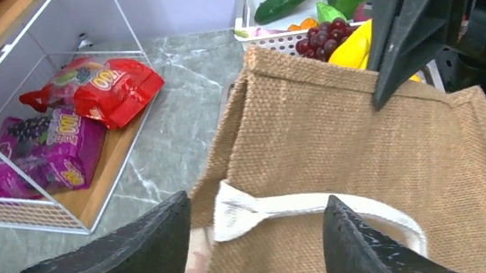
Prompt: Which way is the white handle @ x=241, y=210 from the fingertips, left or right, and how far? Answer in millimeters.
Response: Roughly 11 mm left for the white handle @ x=241, y=210.

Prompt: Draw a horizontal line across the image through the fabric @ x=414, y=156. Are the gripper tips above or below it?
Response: In the image, the gripper tips are below the fabric @ x=414, y=156.

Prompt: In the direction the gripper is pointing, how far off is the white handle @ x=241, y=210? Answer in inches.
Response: I'd say 1.2 in.

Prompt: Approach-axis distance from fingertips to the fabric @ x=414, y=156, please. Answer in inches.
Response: Close to 4.2 in.

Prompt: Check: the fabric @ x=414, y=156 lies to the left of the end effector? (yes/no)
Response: No.

